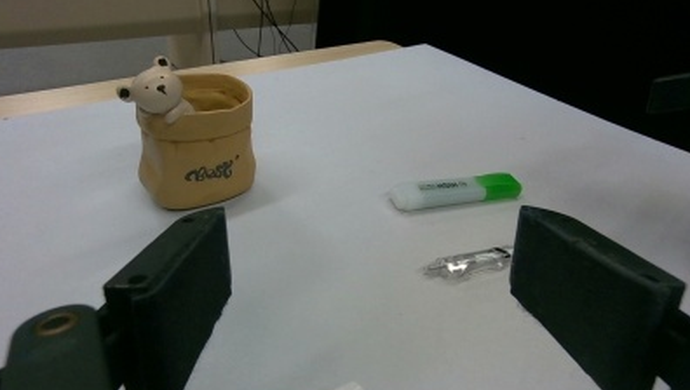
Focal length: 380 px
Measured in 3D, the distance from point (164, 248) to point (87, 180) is 0.268 m.
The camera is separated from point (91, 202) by 0.269 m.
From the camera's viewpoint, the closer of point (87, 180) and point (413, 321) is point (413, 321).
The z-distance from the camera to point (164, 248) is 0.075 m.
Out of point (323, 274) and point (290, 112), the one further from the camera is point (290, 112).
